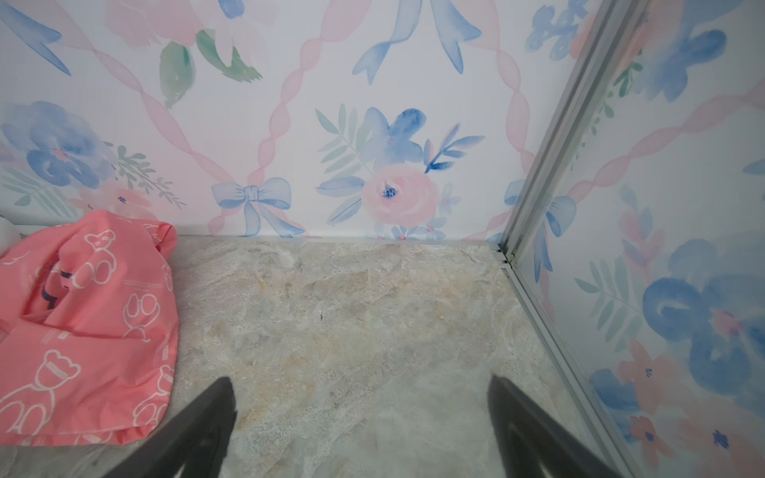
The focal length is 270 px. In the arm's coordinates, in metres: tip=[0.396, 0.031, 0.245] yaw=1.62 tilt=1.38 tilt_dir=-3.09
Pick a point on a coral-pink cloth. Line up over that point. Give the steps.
Coral-pink cloth: at (89, 316)
Spot straight below the gripper: below the picture
Error right in the picture ≈ -0.273 m
Error up in the picture ≈ 0.129 m
Picture right, in the arm's axes = (cos(yaw), sin(yaw)) = (cos(1.62), sin(1.62)) = (-0.049, 0.999)
Picture up, in the arm's axes = (-sin(yaw), cos(yaw)) = (-0.999, -0.049)
Move = error right × picture right + error up × picture up = -0.273 × (-0.049, 0.999) + 0.129 × (-0.999, -0.049) = (-0.115, -0.279) m
Target = tip + move = (0.396, 0.031) + (-0.115, -0.279) = (0.281, -0.248) m
Distance to move = √((-0.115)² + (-0.279)²) = 0.302 m
Lined up before the move (within 0.02 m)? 0.302 ≥ 0.02, so no
